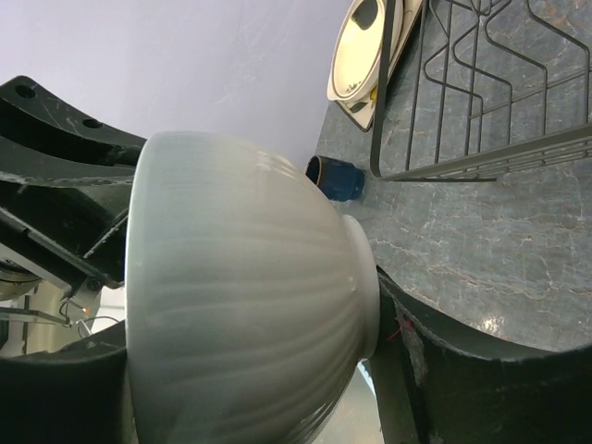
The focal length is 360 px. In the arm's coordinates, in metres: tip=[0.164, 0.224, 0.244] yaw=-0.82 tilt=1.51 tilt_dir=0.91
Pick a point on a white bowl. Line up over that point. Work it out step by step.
White bowl: pixel (252, 281)
Spot straight below the gripper: right of the picture
Offset right in the picture ≈ 0.053 m (as if seen from straight overhead; perspective puts the point's pixel left of the landing spot)
Offset up in the picture ≈ -0.028 m
Picture right, in the arm's axes = (cos(yaw), sin(yaw)) = (cos(-0.82), sin(-0.82)) = (0.682, -0.731)
Picture up, in the arm's axes = (-sin(yaw), cos(yaw)) = (0.731, 0.682)
Move = offset right × picture right + offset up × picture up = 0.053 × (0.682, -0.731) + (-0.028) × (0.731, 0.682) = (0.016, -0.058) m
Goal = tip + move = (0.164, 0.224) + (0.016, -0.058) = (0.180, 0.166) m
Length of the move = √(0.016² + (-0.058)²) = 0.060 m
Lined up before moving (within 0.02 m)? 0.060 ≥ 0.02, so no
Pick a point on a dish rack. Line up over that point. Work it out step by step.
Dish rack: pixel (486, 102)
Spot straight below the gripper: right of the picture
Offset right in the picture ≈ -0.028 m
Offset up in the picture ≈ 0.228 m
Picture right, in the arm's axes = (cos(yaw), sin(yaw)) = (cos(-0.82), sin(-0.82)) = (0.682, -0.731)
Picture up, in the arm's axes = (-sin(yaw), cos(yaw)) = (0.731, 0.682)
Move = offset right × picture right + offset up × picture up = -0.028 × (0.682, -0.731) + 0.228 × (0.731, 0.682) = (0.148, 0.176) m
Goal = tip + move = (0.164, 0.224) + (0.148, 0.176) = (0.312, 0.400) m
Length of the move = √(0.148² + 0.176²) = 0.230 m
Lined up before moving (within 0.02 m)? 0.230 ≥ 0.02, so no
